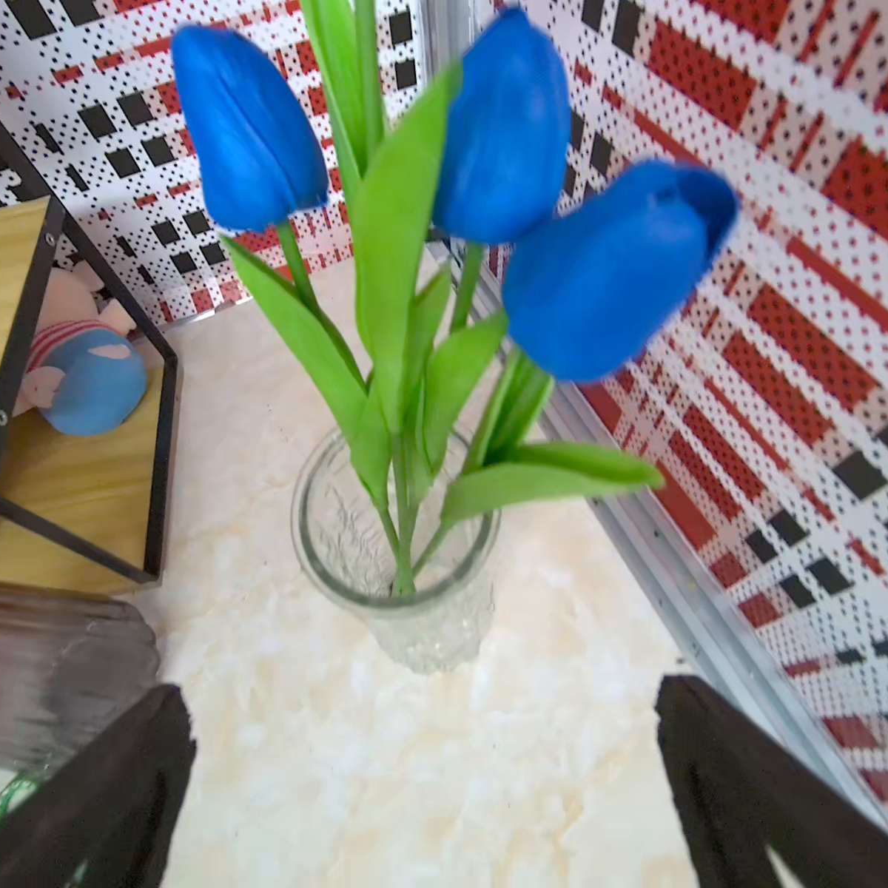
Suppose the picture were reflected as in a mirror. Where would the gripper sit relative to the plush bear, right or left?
Left.
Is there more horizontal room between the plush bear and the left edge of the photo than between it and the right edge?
No.
